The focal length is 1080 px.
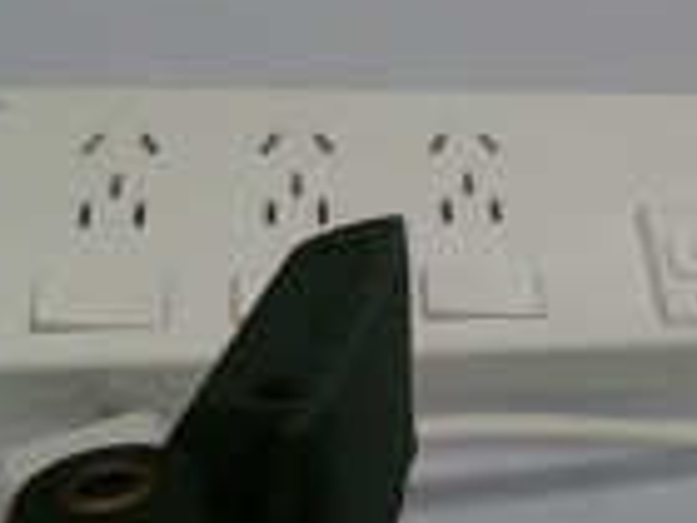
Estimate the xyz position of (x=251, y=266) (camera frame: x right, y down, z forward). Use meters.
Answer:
(-0.022, 0.001, 0.269)

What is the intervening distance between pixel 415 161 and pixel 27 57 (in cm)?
13.0

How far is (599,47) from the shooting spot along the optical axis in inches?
13.78

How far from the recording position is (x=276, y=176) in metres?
0.286

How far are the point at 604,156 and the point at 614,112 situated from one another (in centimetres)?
1.8

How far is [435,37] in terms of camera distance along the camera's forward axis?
1.154 ft

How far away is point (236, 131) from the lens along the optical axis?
295 millimetres

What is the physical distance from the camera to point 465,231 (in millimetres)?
274

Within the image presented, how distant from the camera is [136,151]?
291 millimetres

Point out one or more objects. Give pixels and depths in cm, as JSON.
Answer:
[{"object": "strip", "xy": [211, 201], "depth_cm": 28.1}]

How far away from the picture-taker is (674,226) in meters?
0.272

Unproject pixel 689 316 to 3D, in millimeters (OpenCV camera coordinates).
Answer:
(84, 13, 256)

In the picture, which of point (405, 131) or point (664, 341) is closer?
point (664, 341)

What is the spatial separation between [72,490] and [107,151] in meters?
0.222

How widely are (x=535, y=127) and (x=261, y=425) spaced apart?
0.231 meters

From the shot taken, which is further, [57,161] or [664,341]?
[57,161]

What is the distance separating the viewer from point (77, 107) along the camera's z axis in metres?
0.300
